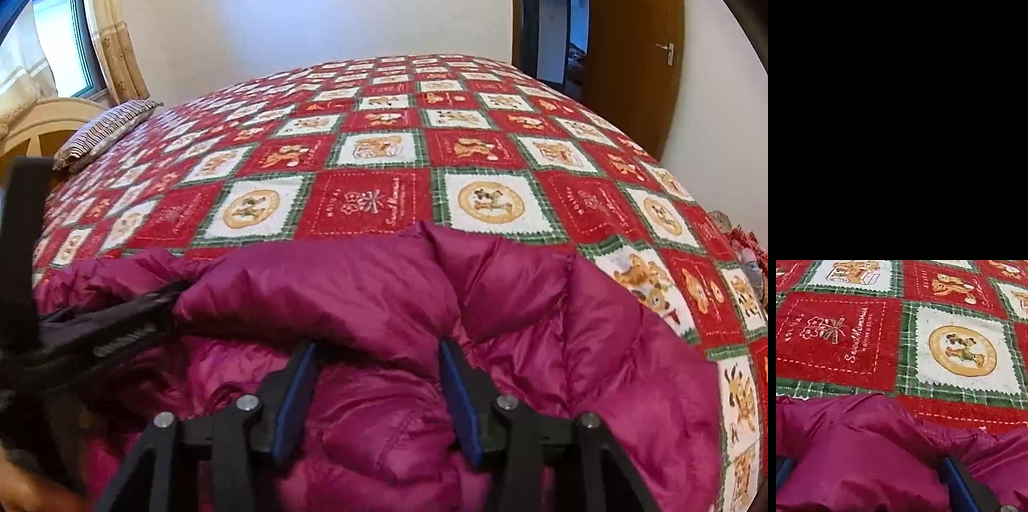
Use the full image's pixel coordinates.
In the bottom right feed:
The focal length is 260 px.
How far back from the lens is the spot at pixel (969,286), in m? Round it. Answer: 0.24 m.
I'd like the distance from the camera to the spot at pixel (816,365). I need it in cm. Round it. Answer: About 14 cm.
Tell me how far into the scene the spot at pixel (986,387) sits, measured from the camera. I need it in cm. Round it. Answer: It's roughly 15 cm from the lens.
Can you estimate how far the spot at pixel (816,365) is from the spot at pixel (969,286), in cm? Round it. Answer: approx 18 cm
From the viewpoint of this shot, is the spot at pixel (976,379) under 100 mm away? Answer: no
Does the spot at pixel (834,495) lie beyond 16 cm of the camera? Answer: no
